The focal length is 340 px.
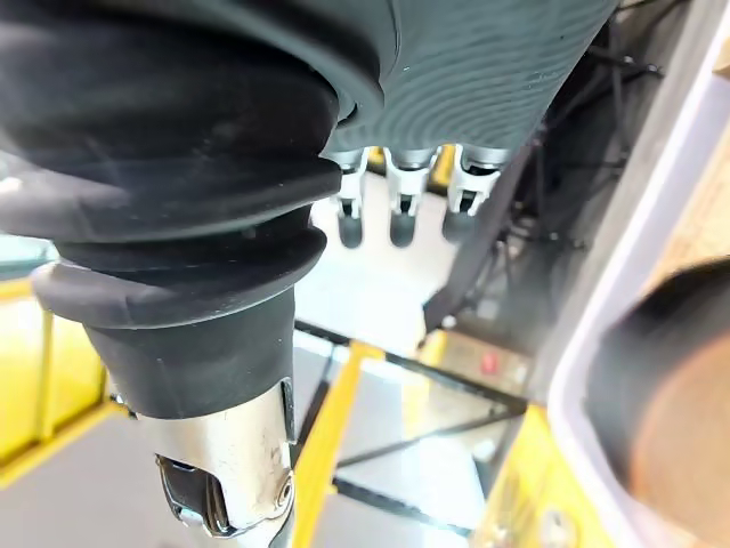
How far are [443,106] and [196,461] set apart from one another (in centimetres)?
10.8

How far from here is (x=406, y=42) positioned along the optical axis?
69mm

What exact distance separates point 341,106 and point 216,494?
3.63 inches

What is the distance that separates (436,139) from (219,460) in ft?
0.354

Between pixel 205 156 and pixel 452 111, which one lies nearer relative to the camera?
pixel 205 156

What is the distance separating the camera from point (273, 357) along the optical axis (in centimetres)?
7.9

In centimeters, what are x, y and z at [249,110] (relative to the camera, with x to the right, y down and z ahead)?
(-1.5, -2.5, 4.8)

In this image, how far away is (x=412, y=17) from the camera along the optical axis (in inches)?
2.54

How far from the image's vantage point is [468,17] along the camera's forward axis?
6.8 cm

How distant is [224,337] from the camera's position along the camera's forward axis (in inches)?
2.64

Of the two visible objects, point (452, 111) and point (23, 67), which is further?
point (452, 111)

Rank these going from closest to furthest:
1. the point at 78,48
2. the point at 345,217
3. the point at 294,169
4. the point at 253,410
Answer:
the point at 78,48, the point at 294,169, the point at 253,410, the point at 345,217

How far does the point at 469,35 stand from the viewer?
0.234 feet

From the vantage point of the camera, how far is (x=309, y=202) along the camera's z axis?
0.207 ft

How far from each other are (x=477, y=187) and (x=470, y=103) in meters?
0.063

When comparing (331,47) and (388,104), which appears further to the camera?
(388,104)

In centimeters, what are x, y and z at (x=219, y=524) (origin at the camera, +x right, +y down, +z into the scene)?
(-3.4, 5.9, 8.5)

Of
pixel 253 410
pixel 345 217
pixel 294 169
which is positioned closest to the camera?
pixel 294 169

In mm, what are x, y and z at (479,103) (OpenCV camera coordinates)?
(33, -50, 93)

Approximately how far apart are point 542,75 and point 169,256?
9.4 centimetres

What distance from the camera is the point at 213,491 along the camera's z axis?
8.1 centimetres

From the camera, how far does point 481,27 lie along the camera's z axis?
7.0 centimetres
